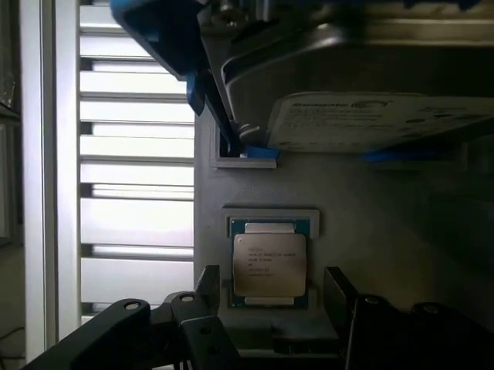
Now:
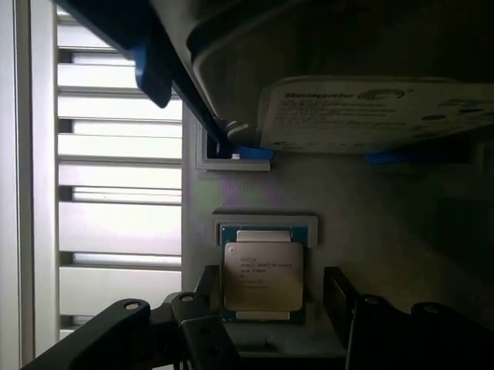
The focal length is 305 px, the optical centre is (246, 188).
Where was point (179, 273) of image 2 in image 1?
[191, 263]
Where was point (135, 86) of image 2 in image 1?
[151, 91]
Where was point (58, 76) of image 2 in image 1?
[80, 83]
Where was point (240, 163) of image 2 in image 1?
[249, 161]
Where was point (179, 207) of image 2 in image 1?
[191, 202]
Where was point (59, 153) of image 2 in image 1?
[81, 153]
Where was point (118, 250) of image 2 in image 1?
[135, 243]
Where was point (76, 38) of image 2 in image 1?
[97, 48]
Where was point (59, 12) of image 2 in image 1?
[81, 24]
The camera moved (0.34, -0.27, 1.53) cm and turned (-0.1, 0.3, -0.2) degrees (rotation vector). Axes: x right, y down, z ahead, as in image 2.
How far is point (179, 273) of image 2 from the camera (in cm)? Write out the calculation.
Match in image 1: (191, 263)
Lens distortion: small
Without the rotation = (191, 263) rotated by (0.1, -0.3, 0.2) degrees = (189, 262)
Parallax in y = 262 - 273 = -11 px
Pixels from centre = 262 - 188 = 74 px
Depth = (focal length * move down - pixels from centre * move ahead) / parallax = (305 * (-0.27) - 74 * 1.53) / (-11) = (-82.35 - 113.22) / (-11) = -195.57 / (-11) = 17.8 cm
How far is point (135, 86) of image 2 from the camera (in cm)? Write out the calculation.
Match in image 1: (151, 91)
Lens distortion: small
Without the rotation = (151, 91) rotated by (0.1, -0.3, 0.2) degrees = (150, 90)
Parallax in x = 150 - 135 = 15 px
Pixels from centre = 150 - 246 = -96 px
Depth = (focal length * move right - pixels from centre * move ahead) / parallax = (305 * 0.34 - (-96) * 1.53) / 15 = (103.7 - (-146.88)) / 15 = 250.58 / 15 = 16.7 cm
